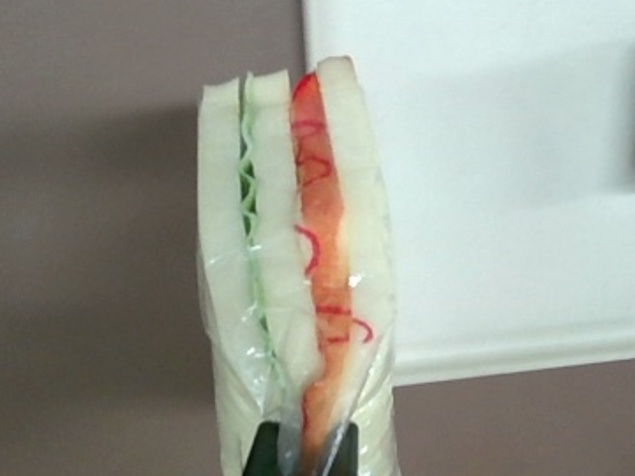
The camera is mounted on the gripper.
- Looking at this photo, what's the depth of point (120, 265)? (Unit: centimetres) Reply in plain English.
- Somewhere near 34.9 cm.
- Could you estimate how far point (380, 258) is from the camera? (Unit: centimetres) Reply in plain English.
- Depth: 18.0 cm.
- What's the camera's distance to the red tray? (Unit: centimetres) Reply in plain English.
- I can't spot any red tray.
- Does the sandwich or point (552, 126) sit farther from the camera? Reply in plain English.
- Probably point (552, 126).
